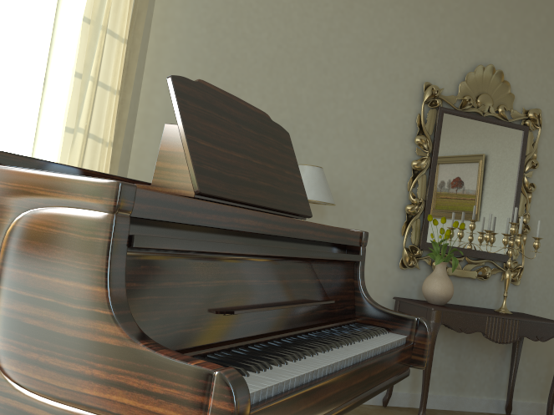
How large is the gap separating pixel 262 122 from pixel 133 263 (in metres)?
0.88

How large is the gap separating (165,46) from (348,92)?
4.38 ft

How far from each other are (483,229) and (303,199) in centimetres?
378

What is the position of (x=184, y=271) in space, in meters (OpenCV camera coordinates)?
(-0.17, 0.12, 1.38)

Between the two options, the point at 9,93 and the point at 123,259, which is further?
the point at 9,93

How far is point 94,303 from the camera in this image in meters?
1.12

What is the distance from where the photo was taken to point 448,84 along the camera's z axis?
552 cm

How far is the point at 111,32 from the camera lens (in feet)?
13.0

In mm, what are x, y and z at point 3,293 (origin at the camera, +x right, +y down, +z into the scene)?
(-444, 140, 1186)

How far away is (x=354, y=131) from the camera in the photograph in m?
5.23

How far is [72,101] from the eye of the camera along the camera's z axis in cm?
374

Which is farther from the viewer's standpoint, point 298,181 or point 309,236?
point 298,181

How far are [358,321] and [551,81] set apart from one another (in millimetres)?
4149

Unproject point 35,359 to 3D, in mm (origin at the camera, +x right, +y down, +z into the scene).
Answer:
(-378, 238, 1150)

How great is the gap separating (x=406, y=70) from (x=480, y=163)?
0.90 metres

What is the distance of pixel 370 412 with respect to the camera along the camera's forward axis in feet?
16.7

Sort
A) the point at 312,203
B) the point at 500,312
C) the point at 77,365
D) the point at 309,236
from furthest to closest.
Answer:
the point at 500,312 > the point at 312,203 > the point at 309,236 > the point at 77,365

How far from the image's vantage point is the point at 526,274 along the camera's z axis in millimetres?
5849

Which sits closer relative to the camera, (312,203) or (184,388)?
(184,388)

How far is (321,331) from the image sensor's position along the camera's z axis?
2055mm

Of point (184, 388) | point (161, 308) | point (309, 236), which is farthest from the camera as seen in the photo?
point (309, 236)

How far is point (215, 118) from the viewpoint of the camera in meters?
1.70

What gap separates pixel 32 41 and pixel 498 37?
3471 mm
